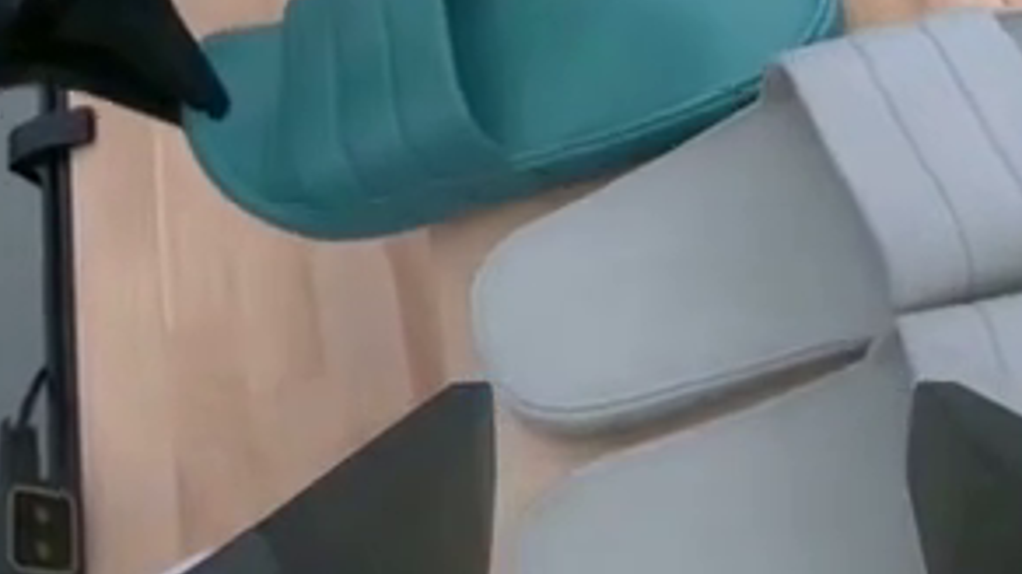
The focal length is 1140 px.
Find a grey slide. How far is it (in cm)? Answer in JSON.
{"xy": [974, 152], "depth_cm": 33.6}
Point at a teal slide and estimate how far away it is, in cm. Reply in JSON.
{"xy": [467, 78], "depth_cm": 42.9}
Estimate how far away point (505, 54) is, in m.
0.44
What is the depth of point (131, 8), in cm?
40.1
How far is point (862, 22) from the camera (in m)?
0.60
